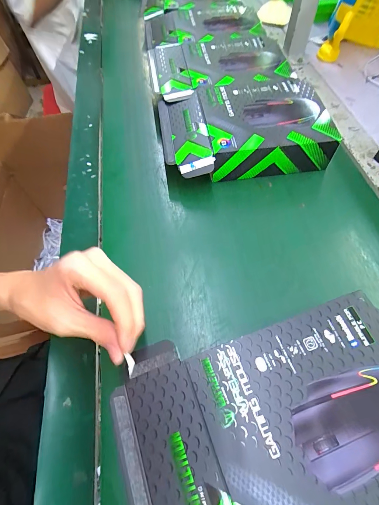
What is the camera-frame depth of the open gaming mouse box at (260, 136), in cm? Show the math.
Edges: (162, 146), (335, 126)
Real span across the line of sight ≈ 27.8 cm
Span in the image = √((335 − 162)² + (146 − 126)²) = 174 px
Focal length ≈ 260 px
Distance = focal length × real span / span in the image = 260 × 27.8 / 174 = 41.5 cm
